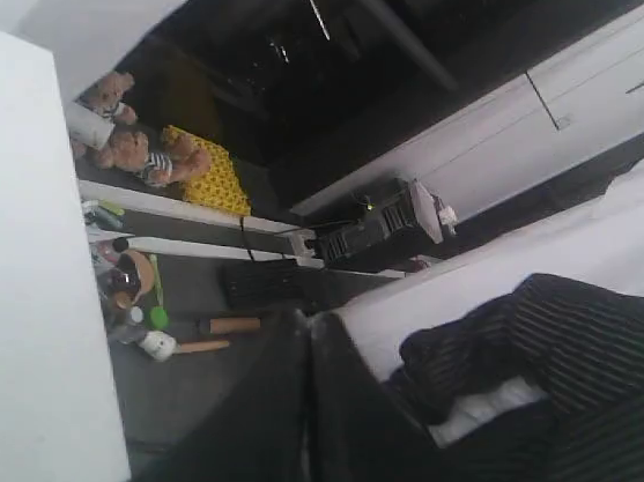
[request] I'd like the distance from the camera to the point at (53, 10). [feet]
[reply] 1.9
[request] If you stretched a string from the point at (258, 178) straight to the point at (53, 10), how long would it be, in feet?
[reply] 5.5
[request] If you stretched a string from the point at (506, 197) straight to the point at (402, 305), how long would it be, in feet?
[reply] 4.9
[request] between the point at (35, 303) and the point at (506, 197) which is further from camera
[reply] point at (506, 197)
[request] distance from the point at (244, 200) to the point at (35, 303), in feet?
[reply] 5.0
